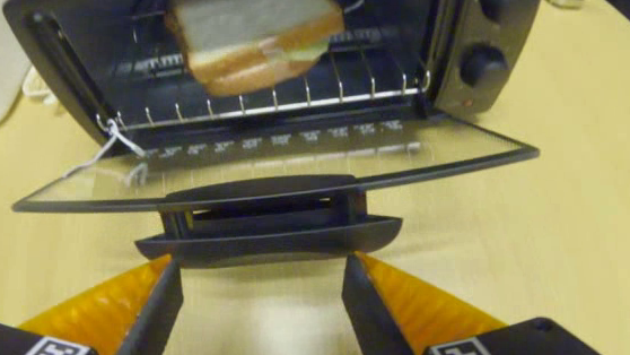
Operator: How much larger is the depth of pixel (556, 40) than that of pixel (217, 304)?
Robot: The range offset of pixel (556, 40) beyond pixel (217, 304) is 0.147 m.
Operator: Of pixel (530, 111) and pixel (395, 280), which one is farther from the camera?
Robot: Looking at pixel (395, 280) and pixel (530, 111), the one further back is pixel (530, 111).
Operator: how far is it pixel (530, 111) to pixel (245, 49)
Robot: The segment joining pixel (530, 111) and pixel (245, 49) has a length of 0.274 m.
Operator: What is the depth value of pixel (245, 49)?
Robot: Pixel (245, 49) lies at roughly 0.215 m from the camera.
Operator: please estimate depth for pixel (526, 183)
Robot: The range from the camera to pixel (526, 183) is 0.267 m.
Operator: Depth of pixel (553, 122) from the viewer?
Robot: Pixel (553, 122) lies at roughly 0.298 m from the camera.
